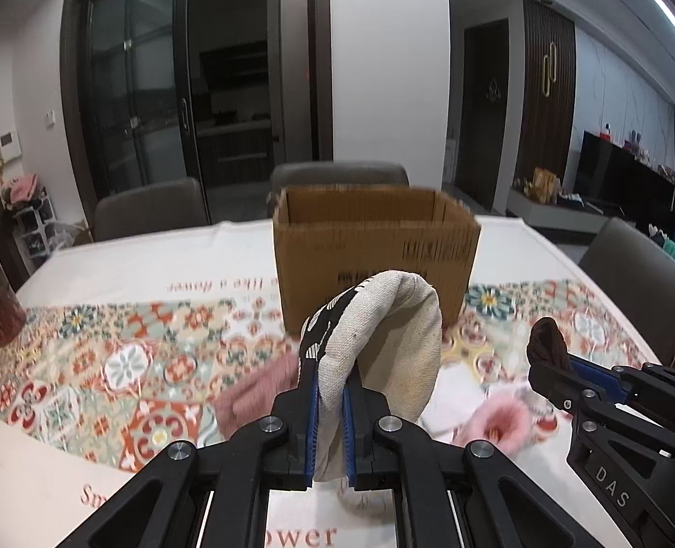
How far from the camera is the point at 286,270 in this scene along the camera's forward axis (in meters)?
0.319

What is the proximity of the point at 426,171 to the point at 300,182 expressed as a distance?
0.983 meters

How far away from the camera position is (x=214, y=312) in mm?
421

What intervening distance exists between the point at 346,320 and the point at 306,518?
21.1 cm

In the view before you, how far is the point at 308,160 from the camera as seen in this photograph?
1539 mm

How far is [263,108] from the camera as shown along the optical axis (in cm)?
306.8

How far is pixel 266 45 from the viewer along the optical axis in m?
2.542

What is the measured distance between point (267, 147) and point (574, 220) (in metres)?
3.262

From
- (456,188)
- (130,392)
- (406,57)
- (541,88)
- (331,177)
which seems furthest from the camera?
(456,188)

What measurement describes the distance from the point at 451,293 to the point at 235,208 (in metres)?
2.709

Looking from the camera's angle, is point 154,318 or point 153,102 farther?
point 153,102

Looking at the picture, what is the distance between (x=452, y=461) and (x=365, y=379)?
6.7 cm

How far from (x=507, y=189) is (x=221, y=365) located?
113.31 inches

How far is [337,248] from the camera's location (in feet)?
1.006

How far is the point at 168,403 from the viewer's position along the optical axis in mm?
281

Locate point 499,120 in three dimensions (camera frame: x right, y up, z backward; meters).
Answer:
(1.607, 1.547, -2.357)

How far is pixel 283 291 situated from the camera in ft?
1.100

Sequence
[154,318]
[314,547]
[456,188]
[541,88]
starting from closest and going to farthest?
[314,547] < [154,318] < [541,88] < [456,188]

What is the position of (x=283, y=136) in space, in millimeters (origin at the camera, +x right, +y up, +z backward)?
(-303, 787, -1549)

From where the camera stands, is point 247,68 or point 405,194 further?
point 247,68

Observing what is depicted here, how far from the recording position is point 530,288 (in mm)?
466

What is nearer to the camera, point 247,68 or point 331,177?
point 331,177

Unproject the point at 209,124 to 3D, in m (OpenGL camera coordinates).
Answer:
(-1.543, 1.867, -3.092)
